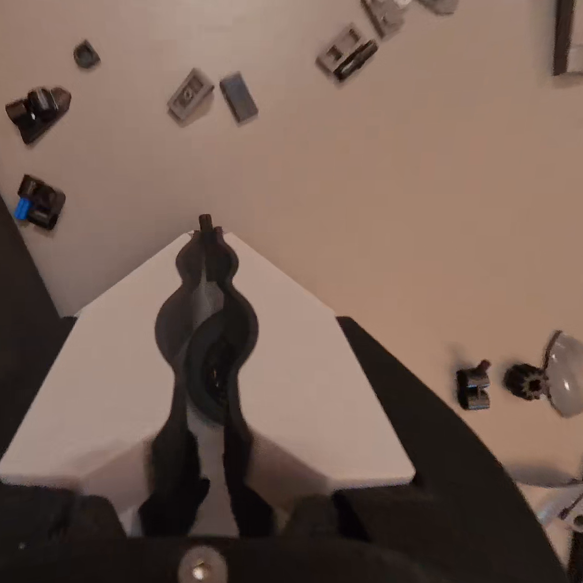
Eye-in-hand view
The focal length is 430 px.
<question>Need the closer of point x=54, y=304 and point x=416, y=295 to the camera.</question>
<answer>The closer one is point x=54, y=304.</answer>
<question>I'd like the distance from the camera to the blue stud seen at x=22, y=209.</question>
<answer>The blue stud seen at x=22, y=209 sits about 137 millimeters away.</answer>
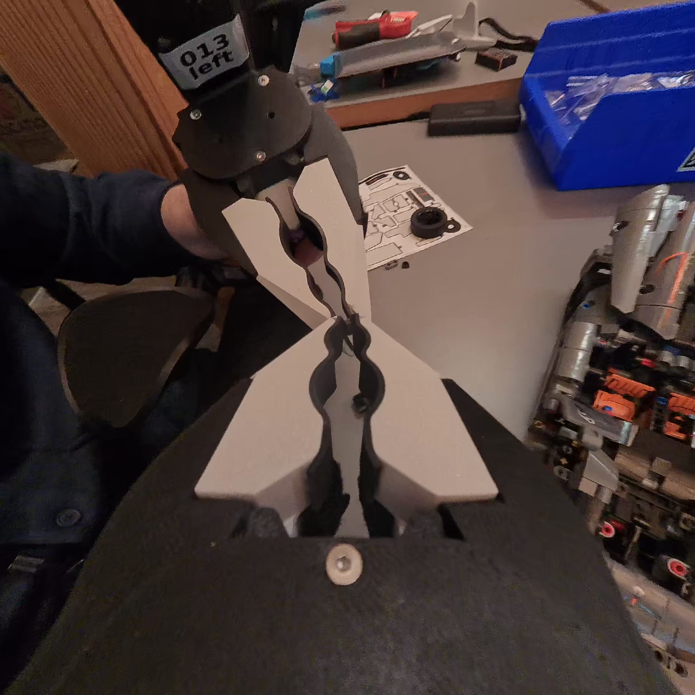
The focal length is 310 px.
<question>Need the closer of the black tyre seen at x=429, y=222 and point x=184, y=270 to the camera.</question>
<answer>The closer one is point x=184, y=270.</answer>
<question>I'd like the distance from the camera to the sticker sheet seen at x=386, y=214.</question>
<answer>The sticker sheet seen at x=386, y=214 sits about 401 millimeters away.</answer>
